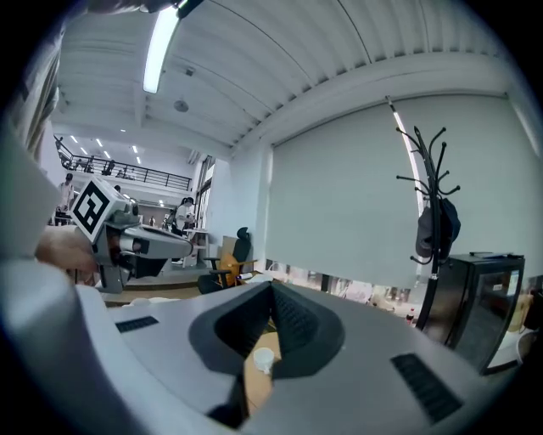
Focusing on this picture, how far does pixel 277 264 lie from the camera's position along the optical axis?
79.34 inches

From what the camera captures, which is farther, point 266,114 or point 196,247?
point 196,247

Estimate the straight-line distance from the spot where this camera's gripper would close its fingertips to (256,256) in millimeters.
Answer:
1767

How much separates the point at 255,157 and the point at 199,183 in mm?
5579

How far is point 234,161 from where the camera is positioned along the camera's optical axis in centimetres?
269.4

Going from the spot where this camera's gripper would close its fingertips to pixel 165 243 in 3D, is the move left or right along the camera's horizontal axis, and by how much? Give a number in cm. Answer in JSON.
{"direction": "left", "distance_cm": 14.6}

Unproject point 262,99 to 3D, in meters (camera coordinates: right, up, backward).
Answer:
(-0.161, 1.720, -1.475)

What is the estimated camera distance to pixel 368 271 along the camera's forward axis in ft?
3.090

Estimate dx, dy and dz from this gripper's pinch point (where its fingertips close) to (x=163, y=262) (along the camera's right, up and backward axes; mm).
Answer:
(-177, -21, -62)

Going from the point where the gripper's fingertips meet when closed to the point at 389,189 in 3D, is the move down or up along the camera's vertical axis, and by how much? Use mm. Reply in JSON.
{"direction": "up", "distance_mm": 309}

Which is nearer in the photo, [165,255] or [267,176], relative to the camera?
[165,255]

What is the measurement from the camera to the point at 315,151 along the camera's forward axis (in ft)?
4.918

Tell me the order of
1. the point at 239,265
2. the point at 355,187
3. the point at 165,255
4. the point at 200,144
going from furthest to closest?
the point at 200,144
the point at 239,265
the point at 355,187
the point at 165,255

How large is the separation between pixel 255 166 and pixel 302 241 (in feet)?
4.613

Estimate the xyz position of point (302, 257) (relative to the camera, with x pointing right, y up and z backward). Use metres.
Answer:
(0.339, -0.462, -1.452)

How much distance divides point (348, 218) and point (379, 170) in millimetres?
561

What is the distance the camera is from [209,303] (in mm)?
66

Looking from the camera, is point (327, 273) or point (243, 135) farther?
point (243, 135)

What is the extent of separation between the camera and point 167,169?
227.59 inches

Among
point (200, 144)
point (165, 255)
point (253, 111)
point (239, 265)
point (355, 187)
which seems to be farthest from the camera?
point (200, 144)

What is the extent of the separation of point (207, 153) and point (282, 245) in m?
2.467

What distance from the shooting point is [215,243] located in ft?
9.385

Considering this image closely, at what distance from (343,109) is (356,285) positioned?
2.077m

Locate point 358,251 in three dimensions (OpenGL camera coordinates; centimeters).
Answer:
(78.2, -30.7, -103.8)

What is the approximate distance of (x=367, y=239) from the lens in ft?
3.263

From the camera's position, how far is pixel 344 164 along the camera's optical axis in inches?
47.90

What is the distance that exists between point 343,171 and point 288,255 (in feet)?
3.858
